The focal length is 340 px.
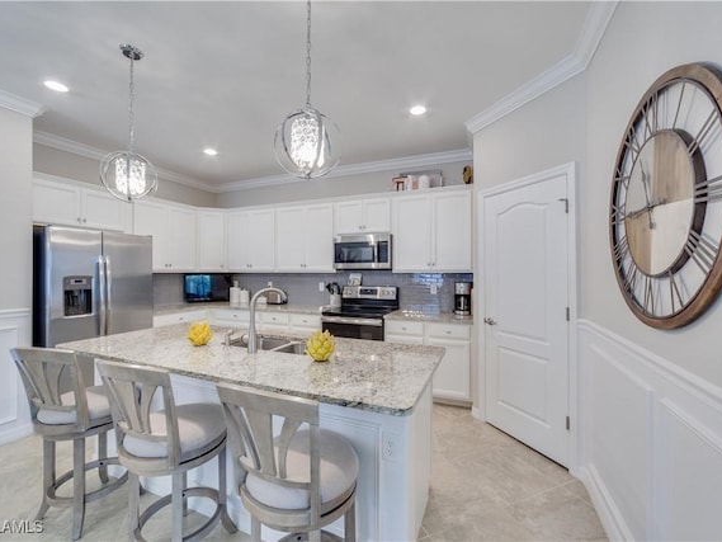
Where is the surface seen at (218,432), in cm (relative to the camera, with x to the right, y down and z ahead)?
(-68, 77, 160)

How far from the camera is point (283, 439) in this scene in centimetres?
109

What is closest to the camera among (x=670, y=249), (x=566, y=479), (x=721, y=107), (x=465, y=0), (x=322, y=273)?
(x=721, y=107)

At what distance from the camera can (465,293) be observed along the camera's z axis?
3707mm

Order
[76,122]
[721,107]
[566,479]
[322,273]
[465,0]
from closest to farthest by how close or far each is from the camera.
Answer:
[721,107], [465,0], [566,479], [76,122], [322,273]

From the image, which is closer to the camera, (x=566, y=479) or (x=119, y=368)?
(x=119, y=368)

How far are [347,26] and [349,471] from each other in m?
2.27

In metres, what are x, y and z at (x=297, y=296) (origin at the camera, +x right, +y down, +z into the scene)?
(-0.92, 0.37, 4.87)

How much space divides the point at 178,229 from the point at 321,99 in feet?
9.46

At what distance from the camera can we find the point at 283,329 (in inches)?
168

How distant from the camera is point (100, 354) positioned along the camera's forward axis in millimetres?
1856

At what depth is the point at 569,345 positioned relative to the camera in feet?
7.64

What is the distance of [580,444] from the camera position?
224 centimetres

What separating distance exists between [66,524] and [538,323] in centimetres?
323

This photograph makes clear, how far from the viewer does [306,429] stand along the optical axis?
63.6 inches

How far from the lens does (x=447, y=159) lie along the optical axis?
403 centimetres

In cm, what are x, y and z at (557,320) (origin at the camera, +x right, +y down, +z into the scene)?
(142, 36, 242)

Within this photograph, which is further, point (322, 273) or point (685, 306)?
point (322, 273)

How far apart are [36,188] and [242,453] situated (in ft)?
11.2

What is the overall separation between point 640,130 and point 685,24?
0.39 m

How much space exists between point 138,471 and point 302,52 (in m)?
2.44

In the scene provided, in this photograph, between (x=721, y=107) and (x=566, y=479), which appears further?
(x=566, y=479)

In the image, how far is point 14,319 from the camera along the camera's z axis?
2.81m
